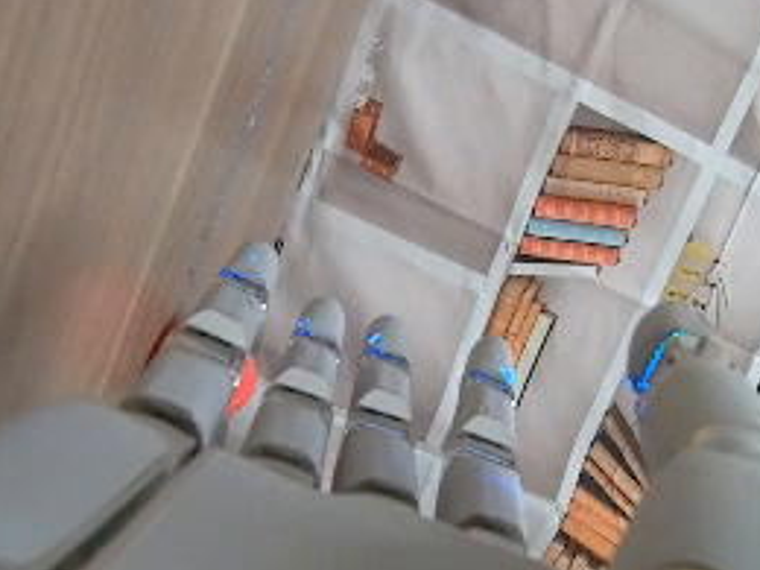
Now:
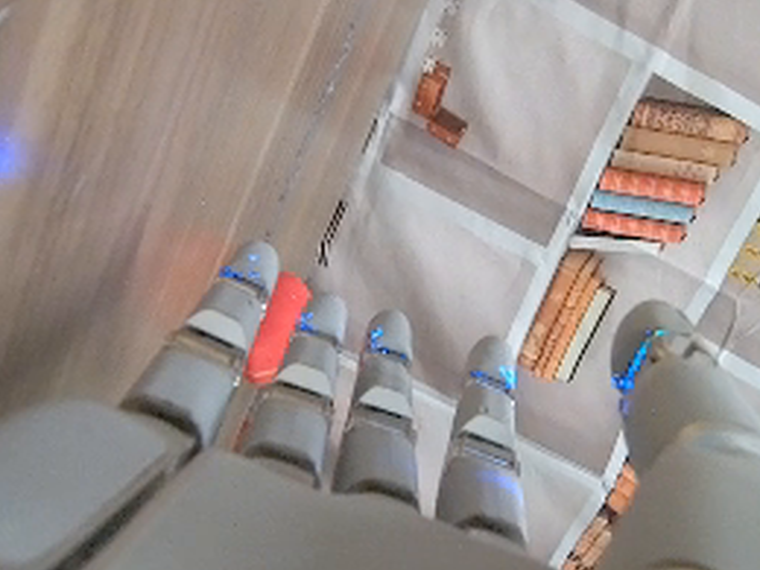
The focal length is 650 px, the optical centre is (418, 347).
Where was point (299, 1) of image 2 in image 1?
[201, 33]
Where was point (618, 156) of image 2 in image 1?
[550, 183]
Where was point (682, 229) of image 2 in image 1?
[617, 252]
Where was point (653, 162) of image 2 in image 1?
[584, 187]
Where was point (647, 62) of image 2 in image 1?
[572, 92]
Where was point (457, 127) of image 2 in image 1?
[392, 160]
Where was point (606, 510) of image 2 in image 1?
[561, 535]
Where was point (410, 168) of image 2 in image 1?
[347, 202]
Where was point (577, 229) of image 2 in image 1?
[515, 256]
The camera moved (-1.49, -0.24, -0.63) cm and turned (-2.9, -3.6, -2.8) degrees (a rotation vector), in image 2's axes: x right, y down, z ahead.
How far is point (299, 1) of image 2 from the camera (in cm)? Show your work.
Match in image 1: (201, 33)
Lens distortion: small, but non-square pixels can throw off triangulation
Depth by eye ≈ 25.1 cm
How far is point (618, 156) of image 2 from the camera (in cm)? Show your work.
Match in image 1: (550, 183)
Lens distortion: small, but non-square pixels can throw off triangulation
Depth by eye ≈ 62.3 cm
